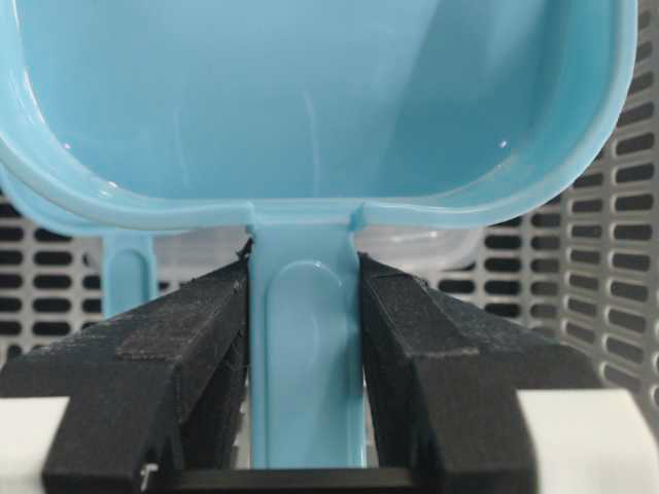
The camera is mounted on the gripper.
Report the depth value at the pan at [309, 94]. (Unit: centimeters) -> 17.5 cm
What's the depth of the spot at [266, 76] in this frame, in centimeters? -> 17.4 cm
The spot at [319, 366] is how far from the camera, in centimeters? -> 13.7 cm
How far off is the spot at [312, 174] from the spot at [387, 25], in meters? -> 0.045 m
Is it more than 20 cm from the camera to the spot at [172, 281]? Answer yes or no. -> yes
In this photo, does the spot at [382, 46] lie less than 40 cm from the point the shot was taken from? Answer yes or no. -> yes
